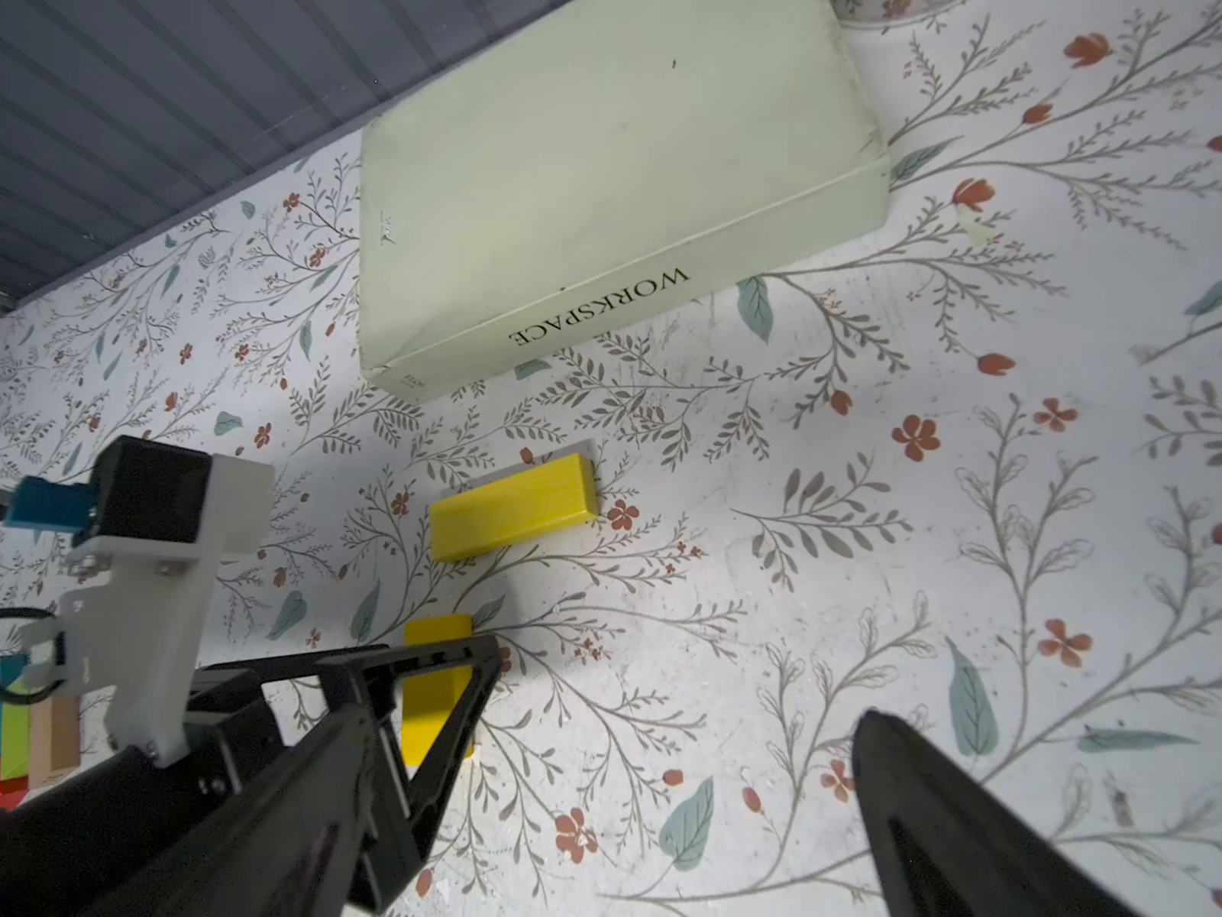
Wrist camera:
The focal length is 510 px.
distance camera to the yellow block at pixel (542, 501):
25 cm.
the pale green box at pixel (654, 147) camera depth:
24 cm.
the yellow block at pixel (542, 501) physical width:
3 cm.
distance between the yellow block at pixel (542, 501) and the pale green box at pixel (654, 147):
17 cm.
